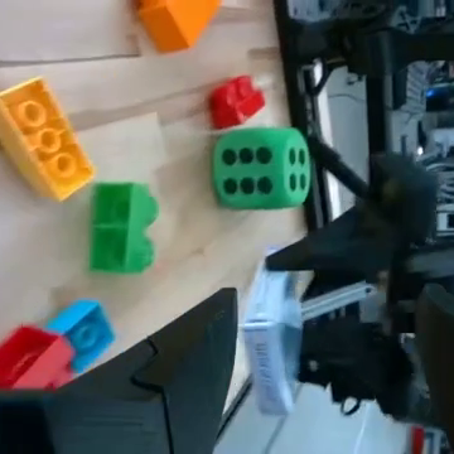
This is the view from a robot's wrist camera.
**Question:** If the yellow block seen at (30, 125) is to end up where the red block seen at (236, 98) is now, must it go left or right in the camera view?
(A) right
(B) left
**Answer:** (A) right

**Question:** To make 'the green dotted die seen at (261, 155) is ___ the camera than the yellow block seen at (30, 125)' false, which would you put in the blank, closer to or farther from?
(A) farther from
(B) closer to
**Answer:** (B) closer to

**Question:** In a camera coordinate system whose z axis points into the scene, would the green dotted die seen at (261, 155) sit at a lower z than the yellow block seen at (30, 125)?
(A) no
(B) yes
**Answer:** (A) no

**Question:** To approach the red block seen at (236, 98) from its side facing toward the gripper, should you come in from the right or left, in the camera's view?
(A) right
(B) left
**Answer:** (A) right

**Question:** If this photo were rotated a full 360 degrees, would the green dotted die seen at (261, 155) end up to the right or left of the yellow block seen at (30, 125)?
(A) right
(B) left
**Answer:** (A) right

